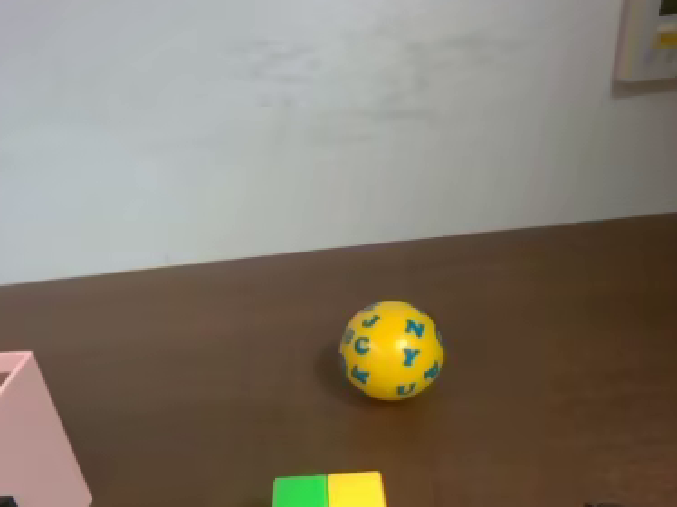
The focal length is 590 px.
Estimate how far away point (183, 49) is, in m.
0.528
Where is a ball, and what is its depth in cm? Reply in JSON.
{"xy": [391, 341], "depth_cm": 35.6}
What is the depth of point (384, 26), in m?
0.527
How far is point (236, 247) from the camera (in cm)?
62.4
